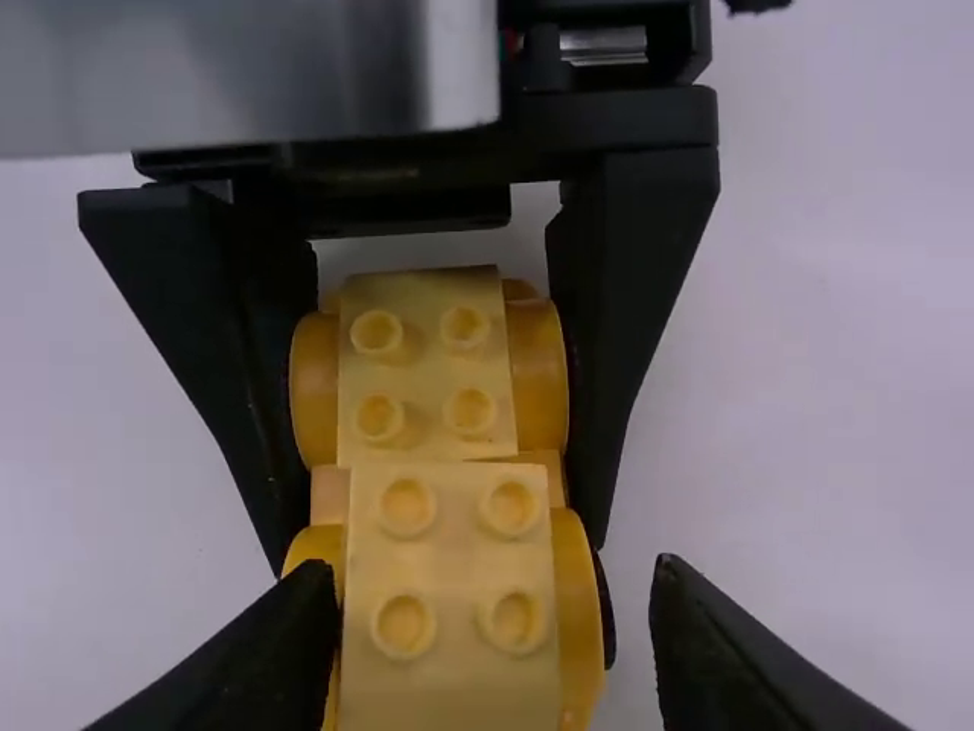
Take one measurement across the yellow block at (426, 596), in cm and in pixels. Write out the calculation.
Physical span ≈ 3.2 cm
Edge pixels: (346, 596), (554, 596)
Apparent span = 554 - 346 = 208 px
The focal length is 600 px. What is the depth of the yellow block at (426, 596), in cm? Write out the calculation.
Depth = focal length · physical span / apparent span = 600 · 3.2 / 208 = 9.2 cm
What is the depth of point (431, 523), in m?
0.094
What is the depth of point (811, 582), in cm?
13.5
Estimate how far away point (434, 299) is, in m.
0.114
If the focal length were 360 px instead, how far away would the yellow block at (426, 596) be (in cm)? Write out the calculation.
Depth = focal length · physical span / apparent span = 360 · 3.2 / 208 = 5.5 cm
